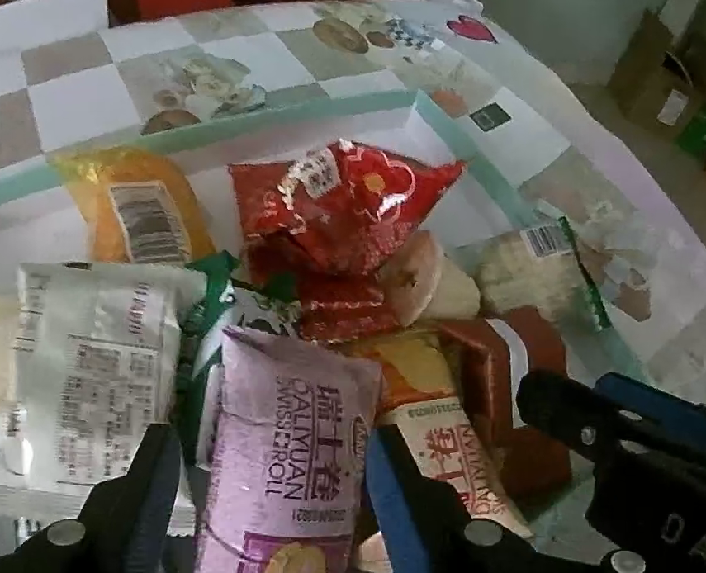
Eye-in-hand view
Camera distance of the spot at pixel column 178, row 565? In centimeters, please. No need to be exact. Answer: 14 centimeters
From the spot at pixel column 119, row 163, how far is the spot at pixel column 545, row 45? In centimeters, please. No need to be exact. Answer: 133 centimeters
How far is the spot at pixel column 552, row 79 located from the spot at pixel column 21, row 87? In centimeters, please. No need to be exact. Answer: 44 centimeters
